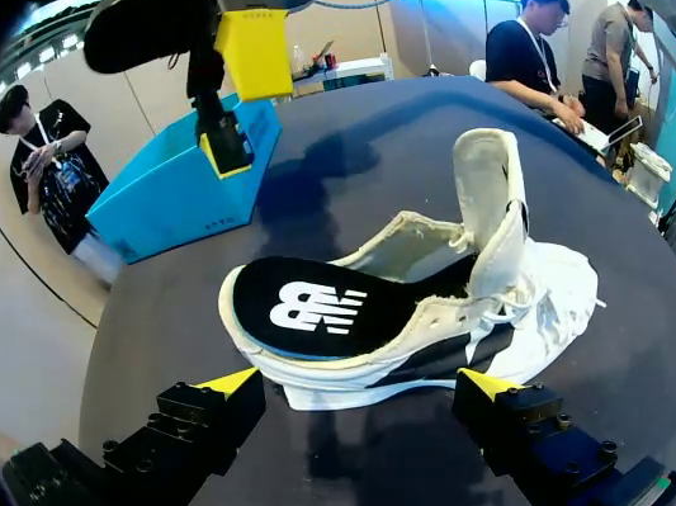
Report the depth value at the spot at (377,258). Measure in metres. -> 0.162
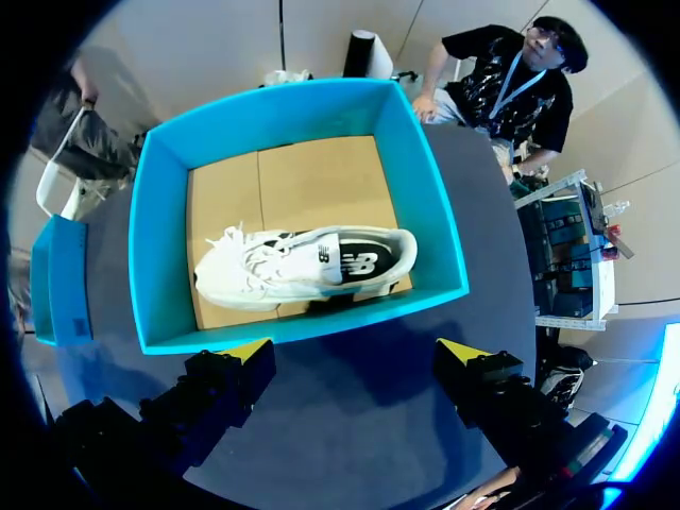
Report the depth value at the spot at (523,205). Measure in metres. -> 1.094
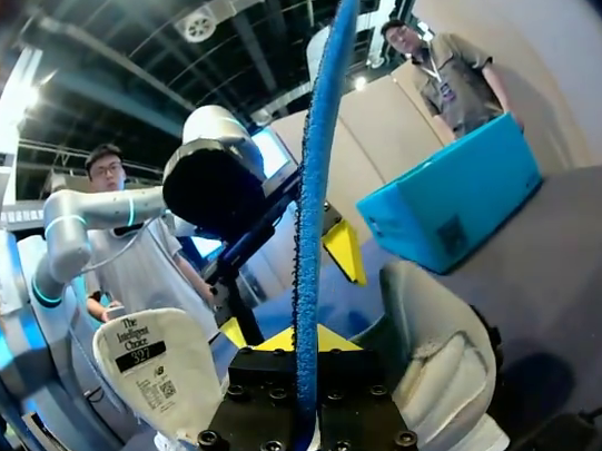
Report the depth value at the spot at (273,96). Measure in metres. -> 5.588
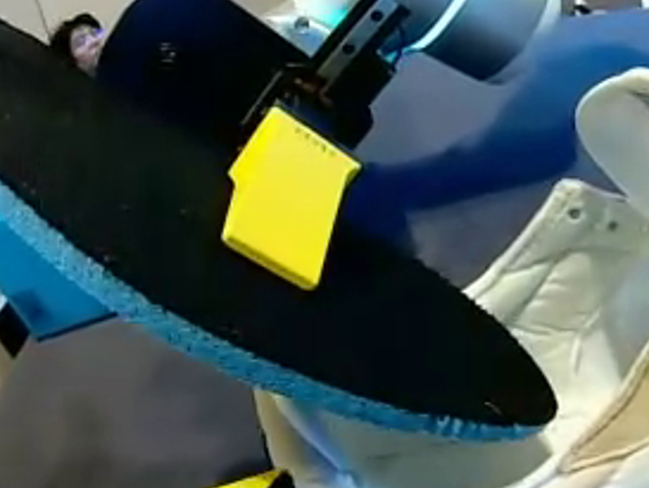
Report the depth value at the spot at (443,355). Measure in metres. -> 0.103
